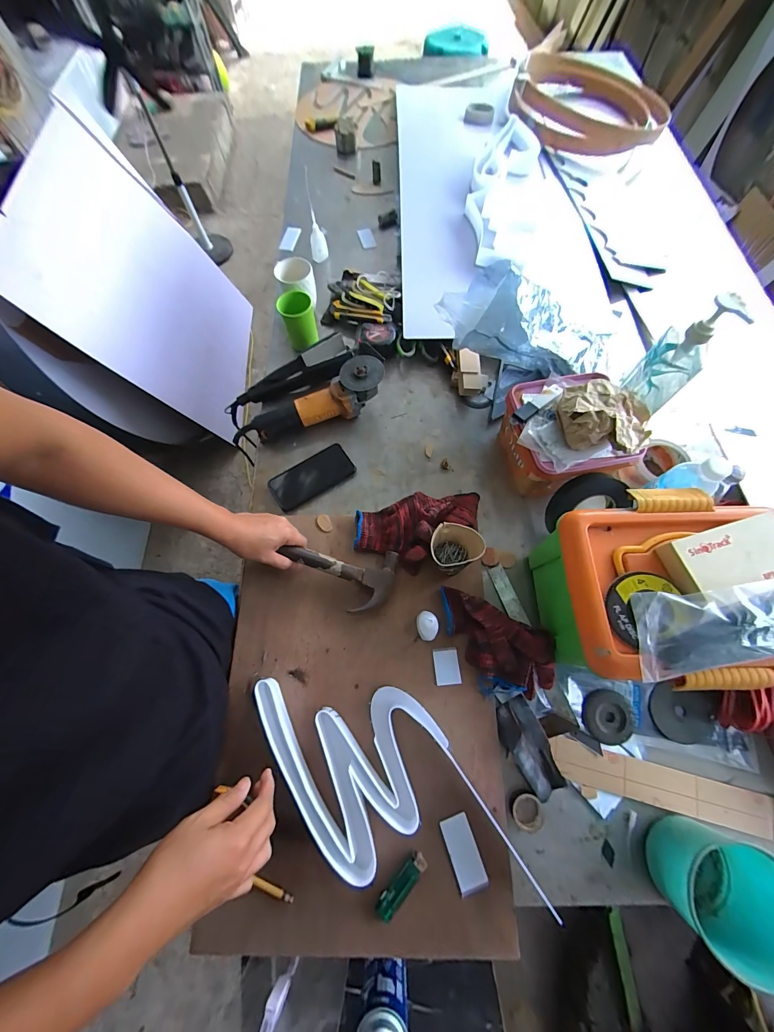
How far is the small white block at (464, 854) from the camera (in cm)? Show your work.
Opposite edges: (451, 816), (476, 892)
Real size parallel to the image plane ≈ 10.9 cm
Size in pixels = √((476 − 451)² + (892 − 816)²) = 80 px
Focal length ≈ 350 px
Distance from the camera = focal length × real size / size in pixels = 350 × 10.9 / 80 = 47.7 cm
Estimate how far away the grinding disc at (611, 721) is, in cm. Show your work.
Opposite edges: (608, 688), (609, 746)
Real size parallel to the image plane ≈ 8.9 cm
Size in pixels = √((609 − 608)² + (746 − 688)²) = 58 px
Distance from the camera = focal length × real size / size in pixels = 350 × 8.9 / 58 = 53.7 cm
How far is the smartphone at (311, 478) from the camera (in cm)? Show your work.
Opposite edges: (274, 500), (349, 457)
Real size parallel to the image plane ≈ 17.5 cm
Size in pixels = √((349 − 274)² + (500 − 457)²) = 86 px
Distance from the camera = focal length × real size / size in pixels = 350 × 17.5 / 86 = 71.2 cm
